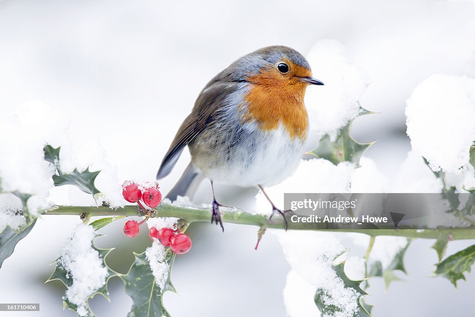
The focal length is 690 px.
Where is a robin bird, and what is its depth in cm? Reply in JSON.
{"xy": [245, 125], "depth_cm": 40.1}
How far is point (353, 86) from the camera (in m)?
0.386
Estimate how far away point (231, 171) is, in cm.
40.8
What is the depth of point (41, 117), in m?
0.316
